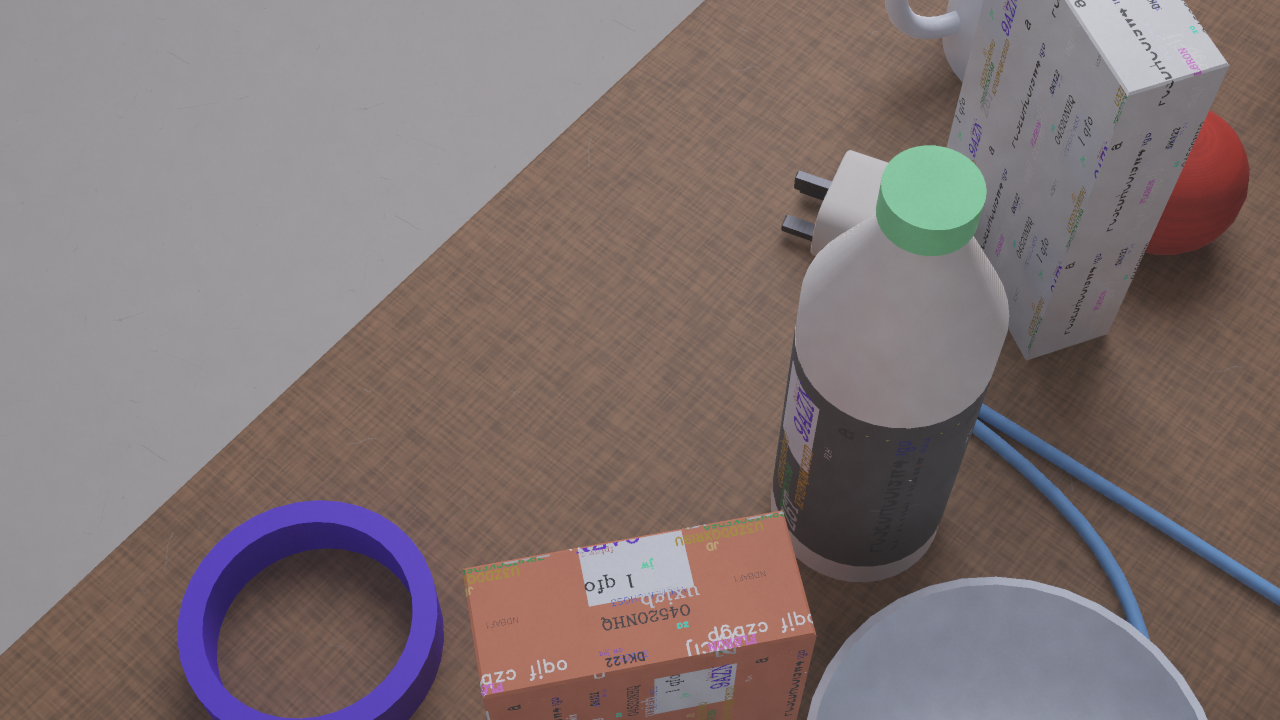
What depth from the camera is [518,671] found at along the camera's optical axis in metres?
0.452

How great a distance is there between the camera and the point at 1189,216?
0.675 m

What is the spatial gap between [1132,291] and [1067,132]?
0.138 m

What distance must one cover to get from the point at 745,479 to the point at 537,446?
8.4 cm

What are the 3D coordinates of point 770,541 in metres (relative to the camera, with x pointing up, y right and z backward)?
(-0.051, 0.037, -0.472)

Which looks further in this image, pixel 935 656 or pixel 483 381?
pixel 483 381

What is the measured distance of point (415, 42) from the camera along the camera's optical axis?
2.009m

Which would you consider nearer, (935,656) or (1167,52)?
(1167,52)

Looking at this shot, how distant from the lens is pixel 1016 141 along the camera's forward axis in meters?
0.636

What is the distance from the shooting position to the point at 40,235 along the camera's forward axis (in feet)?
6.125

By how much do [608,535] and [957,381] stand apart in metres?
0.184

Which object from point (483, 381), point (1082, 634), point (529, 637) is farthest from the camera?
point (483, 381)

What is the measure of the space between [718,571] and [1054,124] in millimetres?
233

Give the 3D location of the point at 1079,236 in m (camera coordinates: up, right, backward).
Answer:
(0.045, 0.161, -0.615)

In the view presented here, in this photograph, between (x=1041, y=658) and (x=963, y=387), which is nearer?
(x=963, y=387)

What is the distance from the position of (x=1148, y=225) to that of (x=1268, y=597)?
0.485 feet

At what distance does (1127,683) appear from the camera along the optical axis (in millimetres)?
594

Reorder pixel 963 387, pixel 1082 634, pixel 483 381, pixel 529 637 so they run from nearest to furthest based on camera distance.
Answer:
pixel 529 637 → pixel 963 387 → pixel 1082 634 → pixel 483 381

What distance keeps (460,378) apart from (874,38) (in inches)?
10.15

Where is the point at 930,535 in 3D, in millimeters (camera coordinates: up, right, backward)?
(-66, 109, -631)

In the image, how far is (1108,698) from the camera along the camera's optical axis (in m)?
0.599

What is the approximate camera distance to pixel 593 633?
458 mm

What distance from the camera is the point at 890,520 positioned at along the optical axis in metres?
0.594
